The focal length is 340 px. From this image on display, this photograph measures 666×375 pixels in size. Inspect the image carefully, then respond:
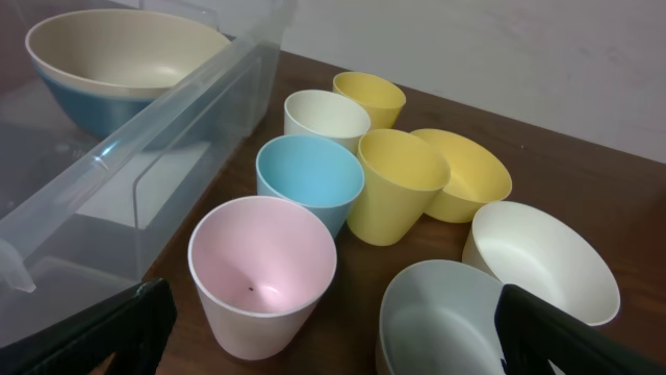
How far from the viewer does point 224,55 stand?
0.221m

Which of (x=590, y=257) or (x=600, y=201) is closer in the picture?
(x=590, y=257)

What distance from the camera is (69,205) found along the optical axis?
0.382 feet

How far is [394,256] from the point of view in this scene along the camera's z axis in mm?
300

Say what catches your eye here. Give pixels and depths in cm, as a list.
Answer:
- light blue cup (310, 179): 27.8 cm
- grey bowl (447, 311): 26.2 cm
- yellow bowl (469, 188): 39.7 cm
- white bowl (541, 259): 32.6 cm
- pink cup (263, 273): 24.2 cm
- white cup (325, 118): 32.9 cm

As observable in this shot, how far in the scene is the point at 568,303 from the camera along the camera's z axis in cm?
29.8

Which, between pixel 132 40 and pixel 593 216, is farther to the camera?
pixel 593 216

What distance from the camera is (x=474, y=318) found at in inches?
10.10

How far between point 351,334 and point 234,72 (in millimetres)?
204

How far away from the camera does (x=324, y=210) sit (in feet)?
0.683

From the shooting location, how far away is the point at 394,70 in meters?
0.574

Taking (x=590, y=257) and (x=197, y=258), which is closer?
(x=197, y=258)

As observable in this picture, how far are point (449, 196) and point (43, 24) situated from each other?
1.251 feet

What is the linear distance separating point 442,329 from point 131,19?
16.46 inches

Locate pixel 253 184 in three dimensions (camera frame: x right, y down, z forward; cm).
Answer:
(-7.4, -0.1, 32.6)

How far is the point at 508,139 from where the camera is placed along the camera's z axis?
0.529m

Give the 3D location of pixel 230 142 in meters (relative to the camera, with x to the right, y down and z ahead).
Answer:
(-0.095, -0.042, 0.323)

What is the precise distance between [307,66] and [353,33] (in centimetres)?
9.0
